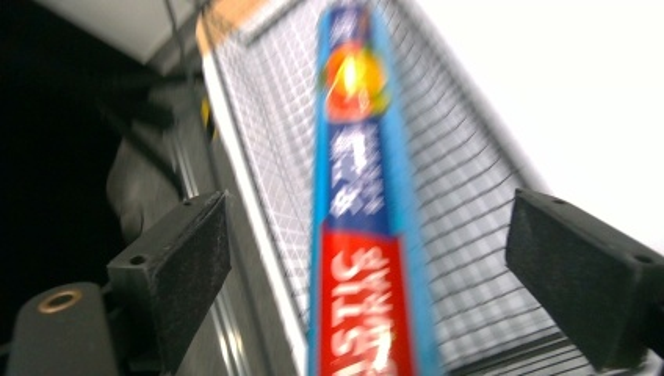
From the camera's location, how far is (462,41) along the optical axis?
26.3cm

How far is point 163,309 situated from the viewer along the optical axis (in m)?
0.066

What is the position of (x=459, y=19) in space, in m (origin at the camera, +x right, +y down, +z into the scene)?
(0.101, -0.134, 0.268)

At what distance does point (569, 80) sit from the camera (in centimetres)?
22.5

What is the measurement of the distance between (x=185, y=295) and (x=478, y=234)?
0.673 feet

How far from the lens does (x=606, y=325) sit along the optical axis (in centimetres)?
6.6

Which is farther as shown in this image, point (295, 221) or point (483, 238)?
point (295, 221)

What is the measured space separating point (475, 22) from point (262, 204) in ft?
0.700

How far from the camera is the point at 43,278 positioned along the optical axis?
104.7cm

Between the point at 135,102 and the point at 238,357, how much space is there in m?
1.079

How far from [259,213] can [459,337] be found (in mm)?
157

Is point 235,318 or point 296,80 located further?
point 235,318

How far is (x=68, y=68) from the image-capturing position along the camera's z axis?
116.8cm

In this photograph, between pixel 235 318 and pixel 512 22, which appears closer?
pixel 512 22

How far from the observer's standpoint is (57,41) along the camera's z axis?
1104 mm

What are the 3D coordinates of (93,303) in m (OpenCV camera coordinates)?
(-0.040, 0.019, 0.057)

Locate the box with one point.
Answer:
(360,195)

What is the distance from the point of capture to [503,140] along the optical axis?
0.234 m
